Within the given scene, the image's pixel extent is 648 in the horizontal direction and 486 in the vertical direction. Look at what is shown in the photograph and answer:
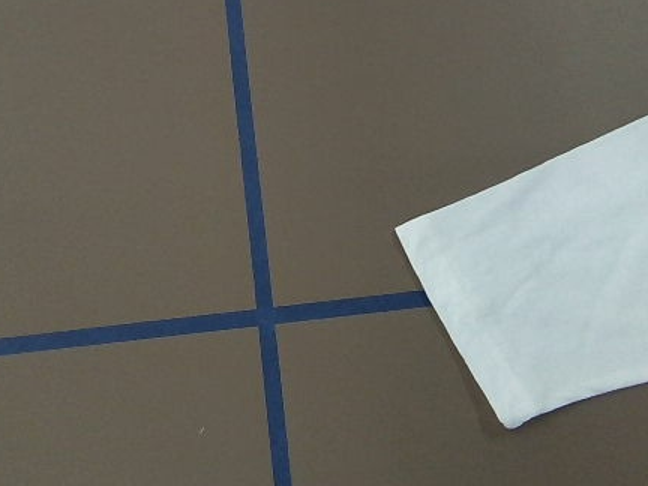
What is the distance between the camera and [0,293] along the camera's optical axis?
40.8 cm

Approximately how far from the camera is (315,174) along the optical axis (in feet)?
1.390

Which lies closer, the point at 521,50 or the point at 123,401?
the point at 123,401

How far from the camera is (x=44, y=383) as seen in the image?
40.3 cm

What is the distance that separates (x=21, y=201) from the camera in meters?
0.415

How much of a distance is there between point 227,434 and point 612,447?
218 mm

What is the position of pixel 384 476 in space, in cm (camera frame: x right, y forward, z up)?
(3.4, 40.3, -13.1)

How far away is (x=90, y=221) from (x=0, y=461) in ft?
0.476

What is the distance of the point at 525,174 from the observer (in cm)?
42.8

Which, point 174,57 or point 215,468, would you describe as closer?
point 215,468

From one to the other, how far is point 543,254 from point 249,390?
7.51 inches

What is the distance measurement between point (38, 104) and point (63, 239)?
87 millimetres

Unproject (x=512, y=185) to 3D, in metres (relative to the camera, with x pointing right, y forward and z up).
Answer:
(0.114, 0.427, 0.035)

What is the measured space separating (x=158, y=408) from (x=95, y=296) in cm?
7.5

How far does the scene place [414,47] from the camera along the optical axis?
1.433 feet

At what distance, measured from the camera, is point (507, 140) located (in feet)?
1.414

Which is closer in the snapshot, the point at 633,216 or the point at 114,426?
the point at 114,426

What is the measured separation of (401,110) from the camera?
0.431m

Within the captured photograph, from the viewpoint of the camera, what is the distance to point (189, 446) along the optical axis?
0.401m

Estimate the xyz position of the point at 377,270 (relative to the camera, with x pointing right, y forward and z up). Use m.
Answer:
(0.031, 0.418, -0.016)

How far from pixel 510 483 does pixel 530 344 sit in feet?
0.257
